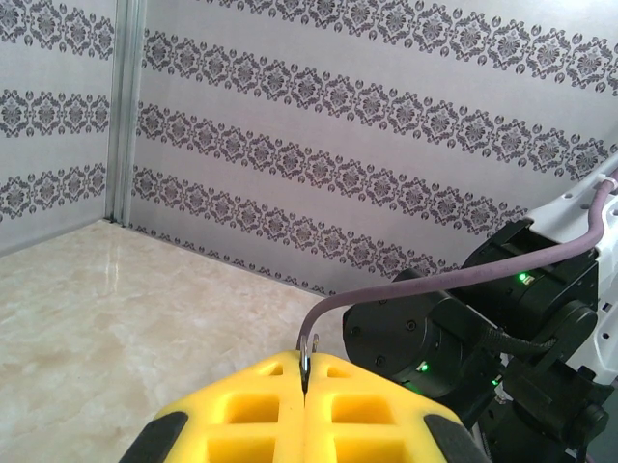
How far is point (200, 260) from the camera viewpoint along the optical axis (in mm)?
706

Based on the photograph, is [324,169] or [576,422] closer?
[576,422]

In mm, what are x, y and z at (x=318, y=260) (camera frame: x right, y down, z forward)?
(32, 53, 772)

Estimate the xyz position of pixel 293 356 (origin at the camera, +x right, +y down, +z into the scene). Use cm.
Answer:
(-0.2, 2.8, 8.8)

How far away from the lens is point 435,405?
2.67 inches

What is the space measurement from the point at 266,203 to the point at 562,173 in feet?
1.71

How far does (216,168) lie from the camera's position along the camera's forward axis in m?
0.77

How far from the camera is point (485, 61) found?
599mm

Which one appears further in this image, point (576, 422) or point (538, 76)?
point (538, 76)

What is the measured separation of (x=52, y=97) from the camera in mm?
620

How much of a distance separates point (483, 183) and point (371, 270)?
10.11 inches

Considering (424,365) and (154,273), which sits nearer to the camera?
(424,365)

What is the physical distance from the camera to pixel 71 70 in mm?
641

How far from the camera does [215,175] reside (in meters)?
0.77

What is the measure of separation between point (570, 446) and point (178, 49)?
0.83 metres

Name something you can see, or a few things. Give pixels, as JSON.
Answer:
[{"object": "keyring", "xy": [304, 350]}]

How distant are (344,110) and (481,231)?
0.33m

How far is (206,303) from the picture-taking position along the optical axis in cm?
58.7
